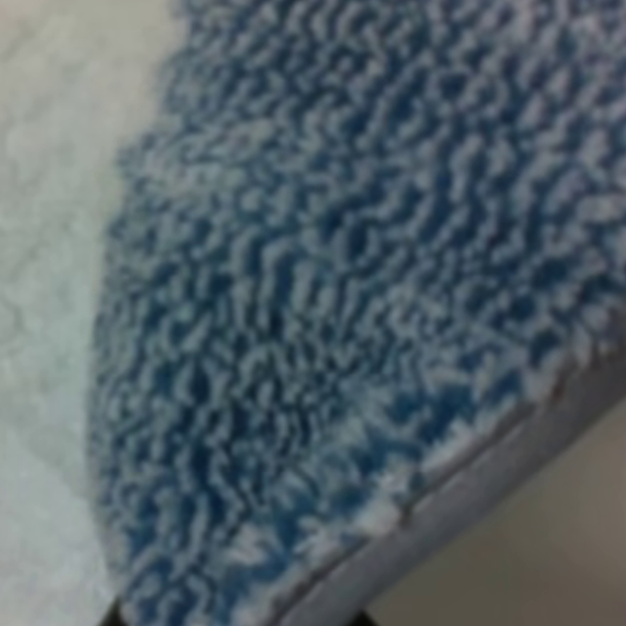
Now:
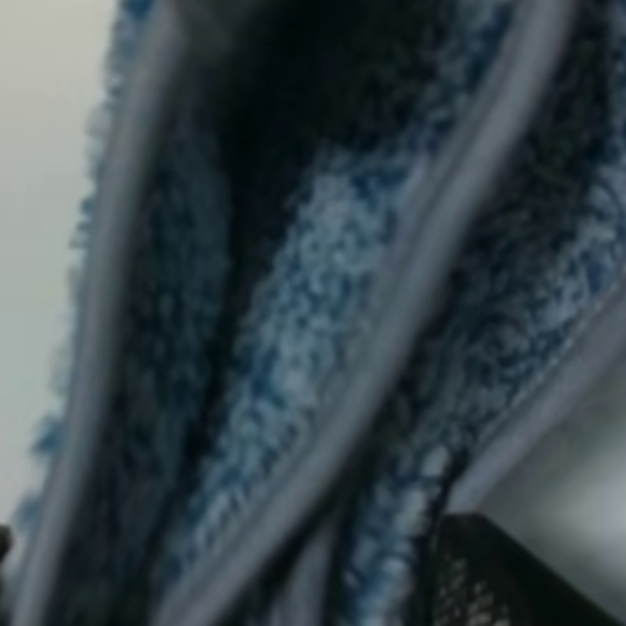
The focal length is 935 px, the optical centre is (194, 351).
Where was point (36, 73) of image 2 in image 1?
out of view
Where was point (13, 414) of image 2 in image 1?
out of view
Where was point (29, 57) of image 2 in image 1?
out of view
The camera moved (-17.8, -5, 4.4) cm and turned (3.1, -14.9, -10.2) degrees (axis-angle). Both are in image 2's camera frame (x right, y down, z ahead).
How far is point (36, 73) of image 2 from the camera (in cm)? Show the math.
Match in image 1: out of view, so can't triangulate
Depth by eye ≈ 20.2 cm
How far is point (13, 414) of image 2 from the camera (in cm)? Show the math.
Match in image 1: out of view, so can't triangulate
Depth by eye ≈ 22.2 cm
